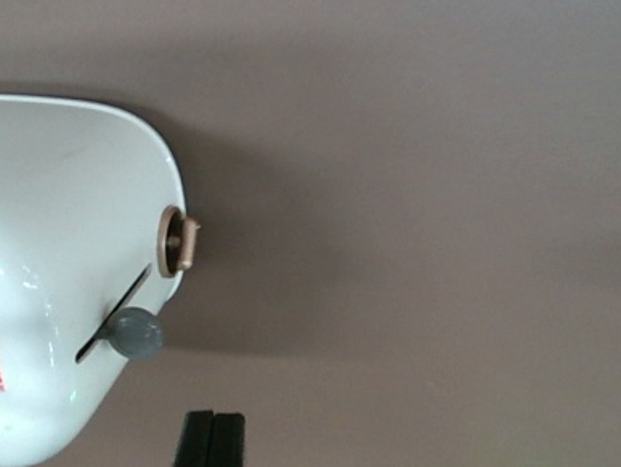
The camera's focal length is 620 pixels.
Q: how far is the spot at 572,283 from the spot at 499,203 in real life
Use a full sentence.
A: The spot at 572,283 lies at a distance from the spot at 499,203 of about 0.065m.
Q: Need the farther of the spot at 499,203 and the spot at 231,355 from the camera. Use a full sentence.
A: Between the spot at 499,203 and the spot at 231,355, the more distant from the lens is the spot at 231,355.
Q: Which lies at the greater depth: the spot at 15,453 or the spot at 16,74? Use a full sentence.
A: Of the spot at 15,453 and the spot at 16,74, the camera is farther from the spot at 16,74.
